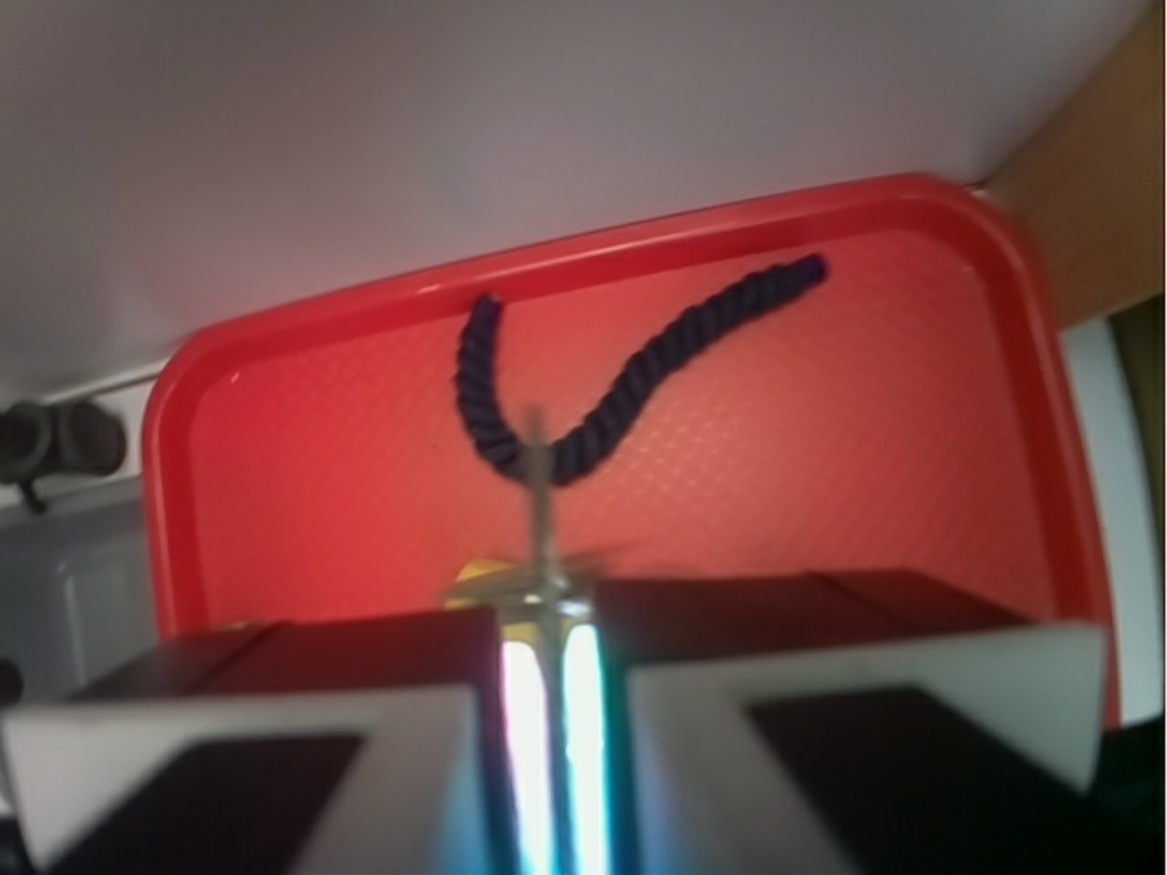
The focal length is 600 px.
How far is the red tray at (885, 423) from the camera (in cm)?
26.7
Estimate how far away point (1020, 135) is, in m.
0.225
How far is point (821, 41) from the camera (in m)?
0.169
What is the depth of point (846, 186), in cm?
25.4
